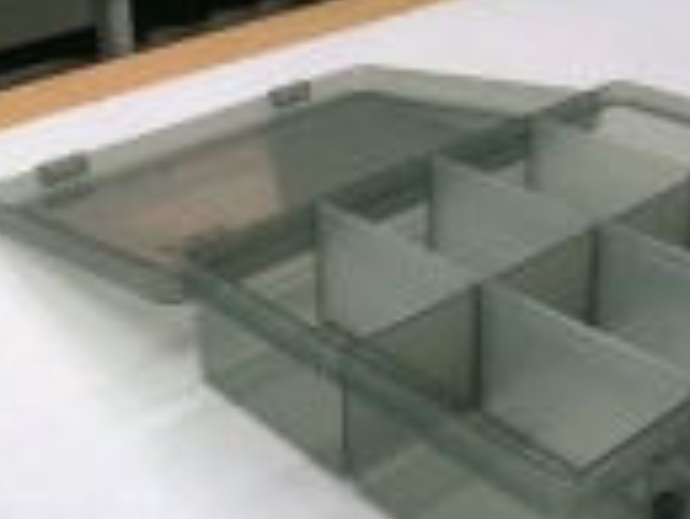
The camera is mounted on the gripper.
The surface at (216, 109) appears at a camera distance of 52.3 cm.
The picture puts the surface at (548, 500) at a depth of 23.6 cm.
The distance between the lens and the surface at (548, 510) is 23.6 cm.
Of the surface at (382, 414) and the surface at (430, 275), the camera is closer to the surface at (382, 414).
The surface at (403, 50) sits 62.1 cm from the camera.
